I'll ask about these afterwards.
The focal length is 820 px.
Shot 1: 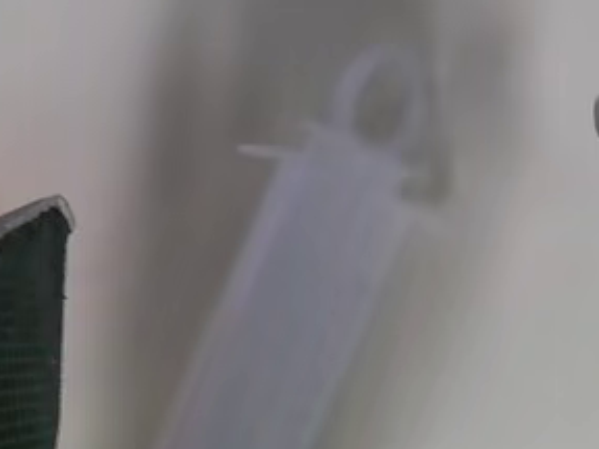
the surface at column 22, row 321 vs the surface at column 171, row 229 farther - the surface at column 171, row 229
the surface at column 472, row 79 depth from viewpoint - 0.203 m
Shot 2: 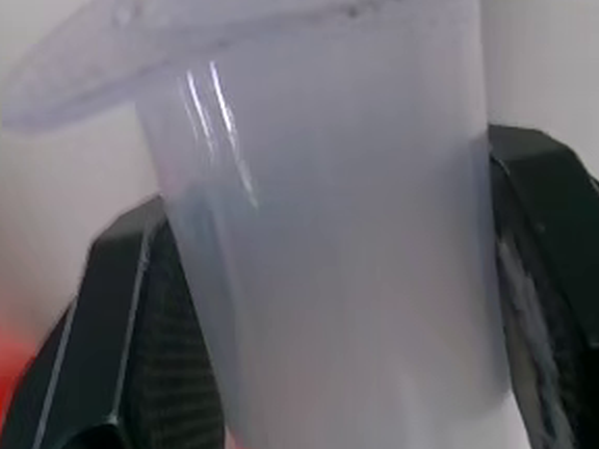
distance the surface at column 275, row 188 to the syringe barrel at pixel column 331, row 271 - 0.010 m
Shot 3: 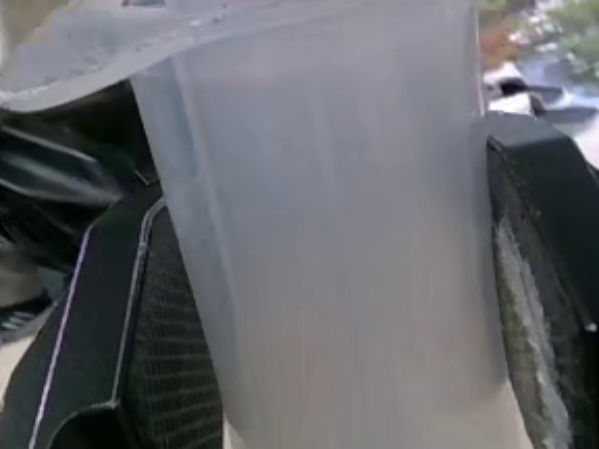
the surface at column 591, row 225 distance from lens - 0.073 m
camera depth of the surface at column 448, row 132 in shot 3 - 0.079 m
